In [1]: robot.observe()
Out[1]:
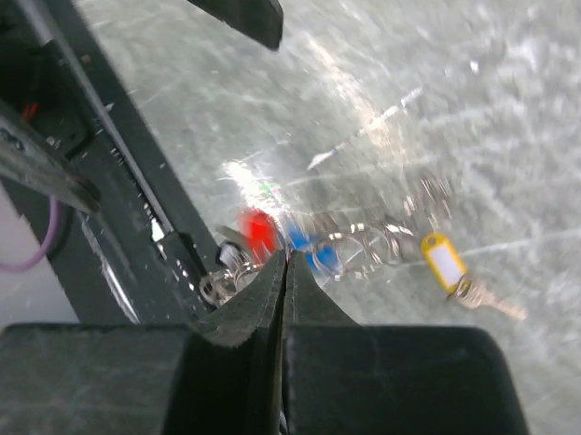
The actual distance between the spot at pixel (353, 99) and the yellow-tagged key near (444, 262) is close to 14.8 cm.
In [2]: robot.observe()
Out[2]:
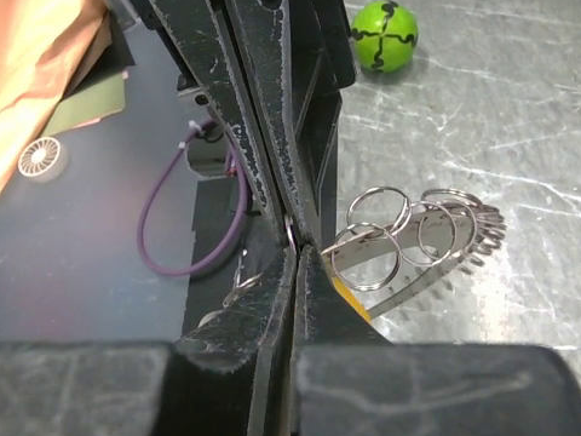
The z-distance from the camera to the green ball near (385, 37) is 52.0 cm.
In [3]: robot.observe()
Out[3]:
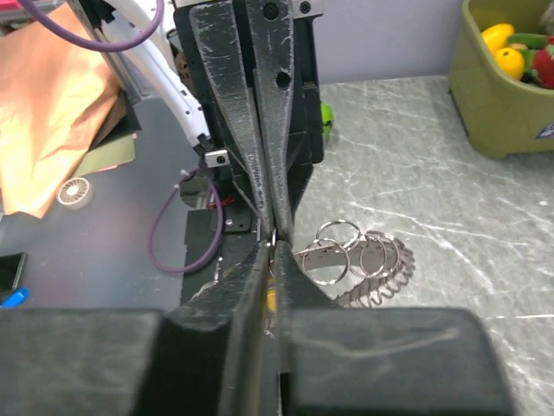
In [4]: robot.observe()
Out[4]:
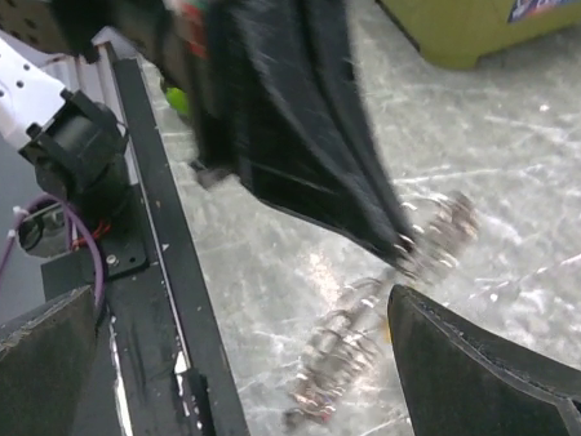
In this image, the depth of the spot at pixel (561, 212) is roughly 53.0 cm.
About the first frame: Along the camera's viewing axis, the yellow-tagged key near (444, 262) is 27.6 cm out.
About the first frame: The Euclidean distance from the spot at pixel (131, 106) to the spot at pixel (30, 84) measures 10.3 cm.
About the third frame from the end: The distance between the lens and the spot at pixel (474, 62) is 55.9 cm.
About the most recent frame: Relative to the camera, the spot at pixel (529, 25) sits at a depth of 61.7 cm.
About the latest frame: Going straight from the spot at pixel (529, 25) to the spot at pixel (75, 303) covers 64.2 cm.
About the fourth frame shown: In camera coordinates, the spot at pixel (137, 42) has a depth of 25.2 cm.
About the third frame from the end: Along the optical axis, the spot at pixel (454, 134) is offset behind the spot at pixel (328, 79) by 33.1 cm.
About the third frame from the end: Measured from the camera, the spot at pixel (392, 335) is 44.5 cm away.
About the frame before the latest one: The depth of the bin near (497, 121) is 53.7 cm.
